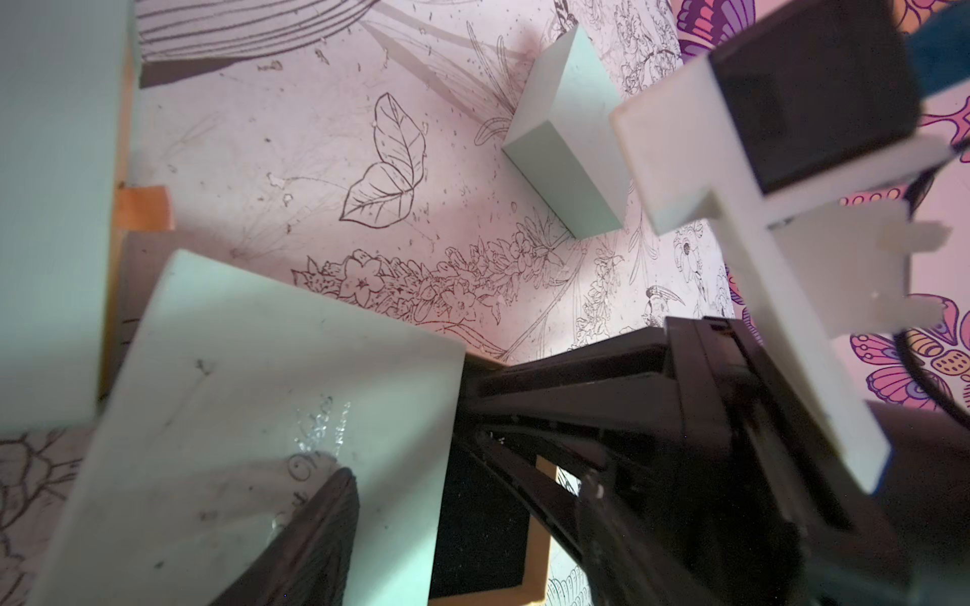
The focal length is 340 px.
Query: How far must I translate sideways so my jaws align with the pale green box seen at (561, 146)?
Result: Right by 5.3 cm
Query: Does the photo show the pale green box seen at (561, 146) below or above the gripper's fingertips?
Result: Above
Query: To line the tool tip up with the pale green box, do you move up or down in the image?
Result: Up
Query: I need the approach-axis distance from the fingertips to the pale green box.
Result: 14.9 cm
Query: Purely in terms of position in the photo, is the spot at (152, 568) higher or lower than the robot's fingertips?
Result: Lower
